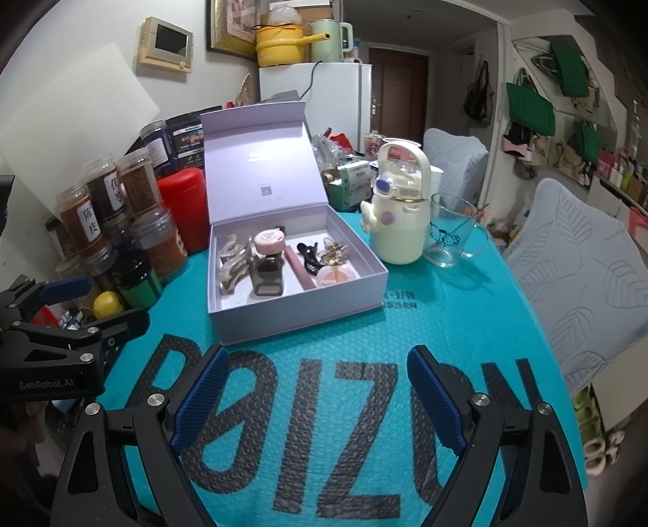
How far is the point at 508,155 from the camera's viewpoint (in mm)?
1450

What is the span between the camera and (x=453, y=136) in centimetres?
77.2

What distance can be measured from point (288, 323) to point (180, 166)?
38.4 centimetres

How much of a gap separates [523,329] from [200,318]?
48.1 centimetres

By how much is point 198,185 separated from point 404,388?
0.450 metres

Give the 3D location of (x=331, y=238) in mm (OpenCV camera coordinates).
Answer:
(14, -47, 472)

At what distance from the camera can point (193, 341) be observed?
11.15 inches

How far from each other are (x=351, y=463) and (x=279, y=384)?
0.373 ft

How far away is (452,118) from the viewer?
2409mm

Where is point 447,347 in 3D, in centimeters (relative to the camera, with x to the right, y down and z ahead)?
(15.7, 10.4, 27.7)

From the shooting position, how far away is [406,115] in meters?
3.273

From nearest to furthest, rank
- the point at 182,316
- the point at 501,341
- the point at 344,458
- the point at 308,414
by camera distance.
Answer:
the point at 344,458 < the point at 308,414 < the point at 501,341 < the point at 182,316

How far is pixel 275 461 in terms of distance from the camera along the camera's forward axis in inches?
6.88

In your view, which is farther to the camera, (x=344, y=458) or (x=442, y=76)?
(x=442, y=76)

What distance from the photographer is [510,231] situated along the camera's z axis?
1.707m

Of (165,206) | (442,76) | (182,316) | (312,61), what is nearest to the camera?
(182,316)

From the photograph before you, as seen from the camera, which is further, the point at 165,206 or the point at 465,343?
the point at 165,206

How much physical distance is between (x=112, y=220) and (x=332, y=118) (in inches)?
39.57

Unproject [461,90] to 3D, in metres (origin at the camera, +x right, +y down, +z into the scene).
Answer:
(1.577, -1.997, 2.048)

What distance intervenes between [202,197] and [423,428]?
483 millimetres

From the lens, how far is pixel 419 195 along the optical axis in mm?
335

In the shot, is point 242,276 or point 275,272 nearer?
point 275,272

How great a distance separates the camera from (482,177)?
589 millimetres
